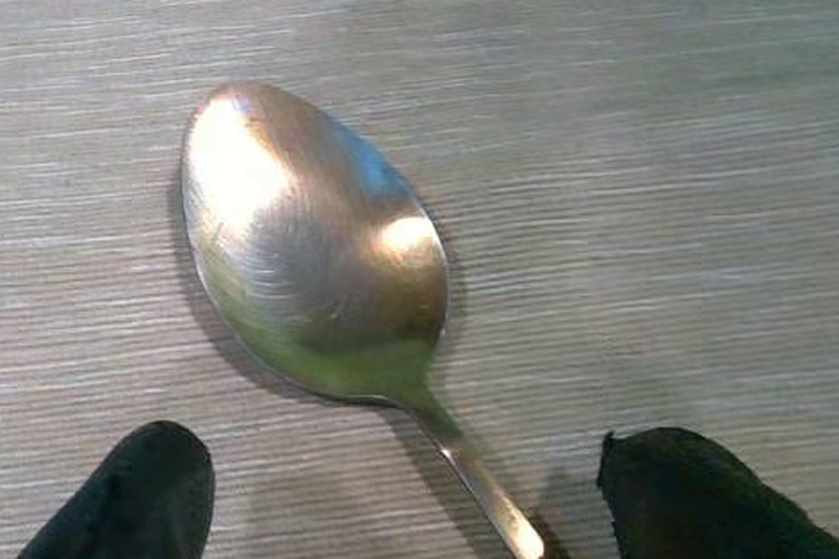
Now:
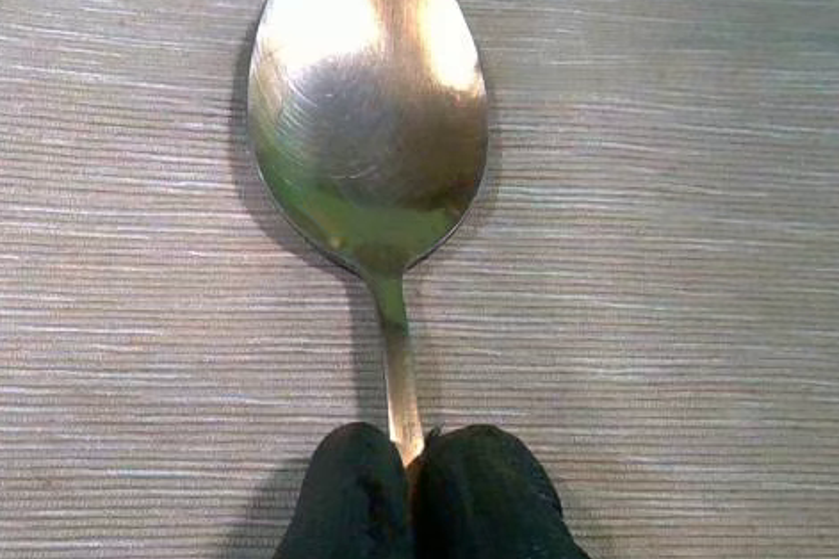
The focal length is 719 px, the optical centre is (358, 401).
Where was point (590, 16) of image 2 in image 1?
[497, 100]
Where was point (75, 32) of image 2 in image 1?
[26, 200]
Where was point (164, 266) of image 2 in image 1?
[125, 407]
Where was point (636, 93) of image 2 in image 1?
[549, 166]
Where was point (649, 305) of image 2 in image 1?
[584, 371]
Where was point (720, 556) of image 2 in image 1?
out of view
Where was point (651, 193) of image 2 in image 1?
[574, 260]
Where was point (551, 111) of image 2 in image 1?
[468, 198]
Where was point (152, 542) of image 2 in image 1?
out of view
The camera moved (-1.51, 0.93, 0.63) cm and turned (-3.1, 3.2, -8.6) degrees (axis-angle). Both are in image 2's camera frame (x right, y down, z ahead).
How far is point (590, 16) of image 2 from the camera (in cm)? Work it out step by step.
In image 1: (497, 100)
Lens distortion: small
Corrected for the turn = (497, 100) rotated by (3.1, -3.2, 8.6) degrees = (505, 79)
Parallax in x = 505 - 590 = -85 px
Pixels from centre = 505 - 358 = 147 px
Depth = (focal length · move right - pixels from centre · move ahead) / parallax = (719 · (-1.51) - 147 · 0.63) / (-85) = (-1085.69 - 92.61) / (-85) = -1178.3 / (-85) = 13.9 cm
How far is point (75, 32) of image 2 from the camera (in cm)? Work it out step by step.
In image 1: (26, 200)
Lens distortion: small
Corrected for the turn = (26, 200) rotated by (3.1, -3.2, 8.6) degrees = (8, 98)
Parallax in x = 8 - 75 = -67 px
Pixels from centre = 8 - 358 = -350 px
Depth = (focal length · move right - pixels from centre · move ahead) / parallax = (719 · (-1.51) - (-350) · 0.63) / (-67) = (-1085.69 - (-220.5)) / (-67) = -865.19 / (-67) = 12.9 cm
